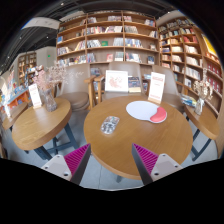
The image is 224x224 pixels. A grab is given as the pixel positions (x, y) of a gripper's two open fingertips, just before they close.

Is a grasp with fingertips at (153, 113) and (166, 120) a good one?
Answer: Yes

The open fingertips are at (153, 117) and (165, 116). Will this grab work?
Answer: No

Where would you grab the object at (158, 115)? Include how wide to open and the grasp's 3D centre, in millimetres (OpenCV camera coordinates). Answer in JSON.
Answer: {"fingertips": [[153, 113], [167, 118]], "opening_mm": 89, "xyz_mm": [276, 25, 443]}

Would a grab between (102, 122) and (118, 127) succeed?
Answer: Yes

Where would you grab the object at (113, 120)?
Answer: [[102, 122], [118, 126]]

